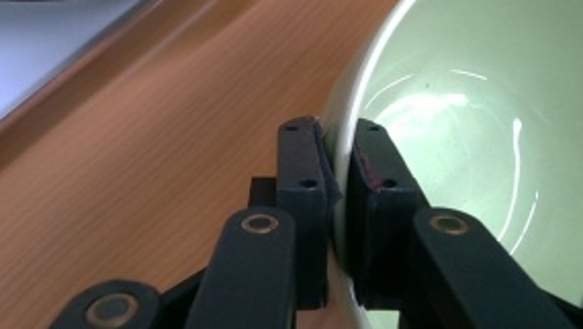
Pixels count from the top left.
Q1. Can you measure the surface at [432, 301] to the surface at [80, 150]? Use cm. Reply in plain English.
A1. Best guess: 11 centimetres.

Q2. The surface at [80, 150] vs the surface at [432, 301], which is nearer the lens? Reply in plain English.
A2. The surface at [432, 301] is in front.

Q3. Quick one: how much further out is the surface at [571, 285] than the surface at [176, 76]? Use cm. Reply in plain English.
A3. It's 2 centimetres deeper.

Q4. What's the camera's distance to the surface at [213, 168]? Use cm. Reply in plain English.
A4. I'd say 14 centimetres.

Q5. How far from the surface at [250, 158] is the surface at [359, 21]? Use cm. Reply in plain English.
A5. My estimate is 7 centimetres.

Q6. Estimate the distance that separates the surface at [213, 168] and the surface at [571, 285]. Use cm. Reply in plain English.
A6. Looks like 13 centimetres.

Q7. the depth at the surface at [250, 158]? Use cm. Reply in plain English.
A7. Its depth is about 15 centimetres.

Q8. Estimate how far from the lens the surface at [359, 21] is. Use cm. Reply in plain English.
A8. Maybe 16 centimetres.

